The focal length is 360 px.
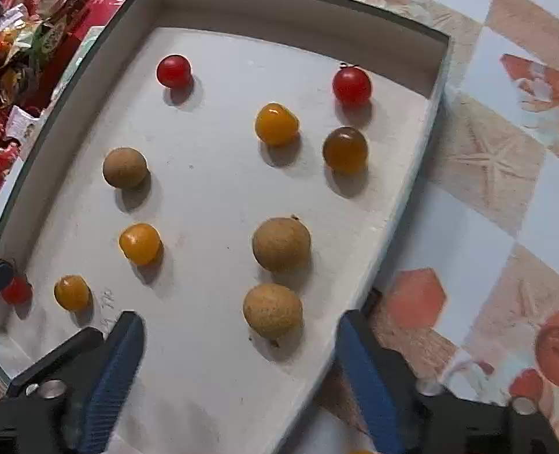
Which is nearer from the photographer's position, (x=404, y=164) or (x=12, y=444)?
(x=12, y=444)

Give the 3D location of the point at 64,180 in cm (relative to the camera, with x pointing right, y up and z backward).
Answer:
(-14.5, 3.2, -20.9)

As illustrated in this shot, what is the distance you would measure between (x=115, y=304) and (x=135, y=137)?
103 millimetres

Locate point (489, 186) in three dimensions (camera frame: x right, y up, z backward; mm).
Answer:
(114, 21, -168)

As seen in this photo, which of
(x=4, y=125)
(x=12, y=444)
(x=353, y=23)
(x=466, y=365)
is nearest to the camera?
(x=12, y=444)

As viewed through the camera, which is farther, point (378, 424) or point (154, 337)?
point (154, 337)

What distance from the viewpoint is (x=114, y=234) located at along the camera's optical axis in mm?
193

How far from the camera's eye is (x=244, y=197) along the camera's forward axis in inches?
7.28

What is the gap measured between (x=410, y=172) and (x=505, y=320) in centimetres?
9.5

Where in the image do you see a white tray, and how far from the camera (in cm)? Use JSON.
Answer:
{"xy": [190, 445], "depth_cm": 16.6}

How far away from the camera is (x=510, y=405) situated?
7.1 centimetres

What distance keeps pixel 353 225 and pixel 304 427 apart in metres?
0.106

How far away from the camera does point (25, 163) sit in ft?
0.591

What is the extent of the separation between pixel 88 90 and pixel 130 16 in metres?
0.062

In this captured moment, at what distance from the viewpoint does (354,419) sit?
159mm

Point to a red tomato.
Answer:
[17, 290]

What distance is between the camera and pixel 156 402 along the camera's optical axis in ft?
0.564

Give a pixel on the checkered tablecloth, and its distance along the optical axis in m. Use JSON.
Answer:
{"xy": [537, 156], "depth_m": 0.165}

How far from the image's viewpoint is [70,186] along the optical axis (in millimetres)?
207

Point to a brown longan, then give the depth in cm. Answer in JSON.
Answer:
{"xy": [273, 311], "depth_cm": 15.0}

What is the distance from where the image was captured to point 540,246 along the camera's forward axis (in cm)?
15.7
